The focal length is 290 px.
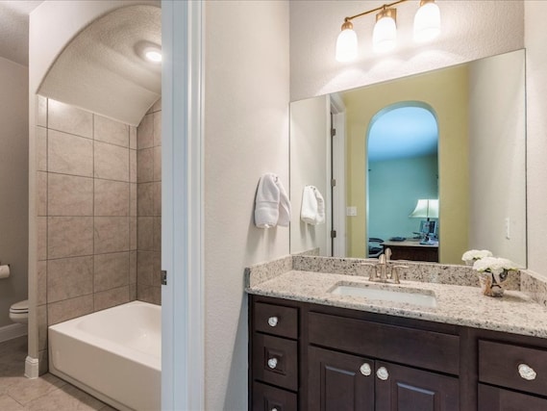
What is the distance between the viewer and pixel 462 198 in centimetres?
148

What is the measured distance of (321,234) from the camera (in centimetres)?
179

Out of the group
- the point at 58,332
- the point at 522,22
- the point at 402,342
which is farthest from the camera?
the point at 58,332

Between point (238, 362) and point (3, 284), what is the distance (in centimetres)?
273

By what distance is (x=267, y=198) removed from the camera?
146 cm

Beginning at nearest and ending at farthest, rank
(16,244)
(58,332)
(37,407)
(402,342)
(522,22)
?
(402,342) → (522,22) → (37,407) → (58,332) → (16,244)

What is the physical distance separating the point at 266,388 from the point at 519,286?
3.92ft

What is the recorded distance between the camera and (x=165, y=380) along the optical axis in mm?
1102

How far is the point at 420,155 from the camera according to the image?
5.19 ft

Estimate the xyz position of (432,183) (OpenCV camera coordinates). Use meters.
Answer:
(0.82, -0.12, 1.56)

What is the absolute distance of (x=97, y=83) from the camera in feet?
7.61

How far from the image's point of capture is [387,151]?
168 centimetres

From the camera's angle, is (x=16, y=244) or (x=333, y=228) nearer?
(x=333, y=228)

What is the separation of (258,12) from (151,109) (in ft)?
5.55

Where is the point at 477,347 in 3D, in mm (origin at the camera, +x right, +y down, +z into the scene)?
(667, 467, 989)

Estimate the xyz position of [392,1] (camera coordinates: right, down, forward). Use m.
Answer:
(0.63, -1.09, 1.59)

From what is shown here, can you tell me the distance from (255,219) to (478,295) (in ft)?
3.34

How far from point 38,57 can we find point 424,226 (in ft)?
9.25

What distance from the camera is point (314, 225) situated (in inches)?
71.2

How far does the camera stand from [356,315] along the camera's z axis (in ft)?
3.80

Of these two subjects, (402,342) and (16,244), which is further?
(16,244)

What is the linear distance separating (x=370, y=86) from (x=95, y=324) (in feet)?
8.79

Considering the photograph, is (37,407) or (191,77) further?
(37,407)
